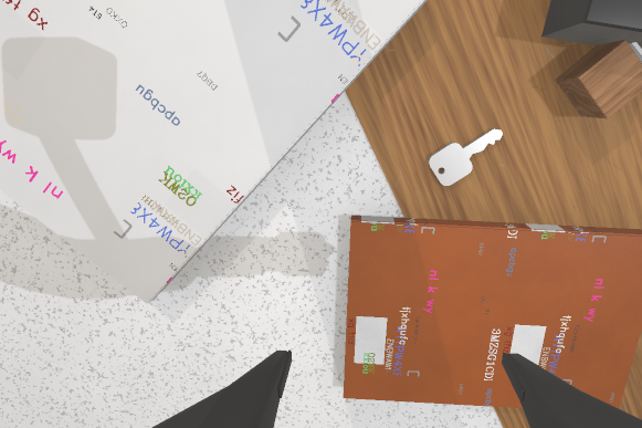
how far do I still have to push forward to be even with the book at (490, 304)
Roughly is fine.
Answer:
About 105 millimetres
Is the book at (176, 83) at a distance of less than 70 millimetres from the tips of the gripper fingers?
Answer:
No
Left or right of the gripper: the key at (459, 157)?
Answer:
Right
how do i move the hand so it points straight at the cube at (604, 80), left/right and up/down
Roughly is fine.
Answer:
108 millimetres right, 95 millimetres up
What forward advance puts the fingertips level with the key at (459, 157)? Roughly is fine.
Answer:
About 115 millimetres
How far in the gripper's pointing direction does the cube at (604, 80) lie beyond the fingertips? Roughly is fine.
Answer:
About 93 millimetres
